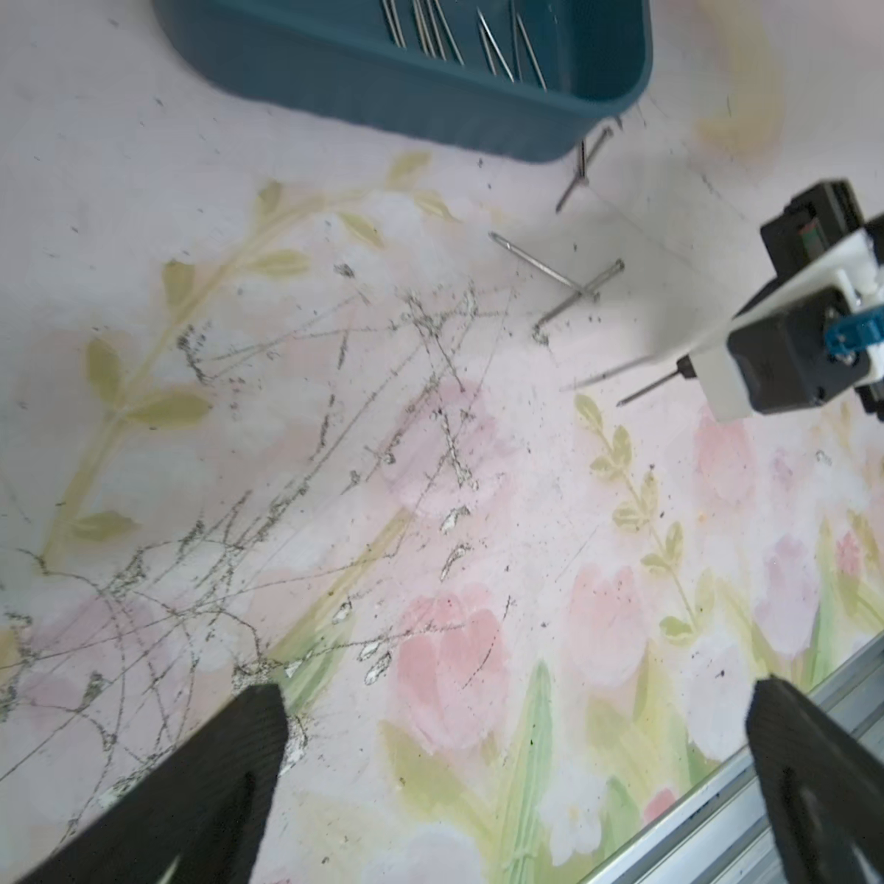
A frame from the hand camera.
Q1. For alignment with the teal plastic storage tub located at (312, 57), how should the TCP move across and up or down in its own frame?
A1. Just 0.08 m to the left and 0.12 m up.

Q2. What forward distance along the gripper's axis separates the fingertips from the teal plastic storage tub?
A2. 0.18 m more.

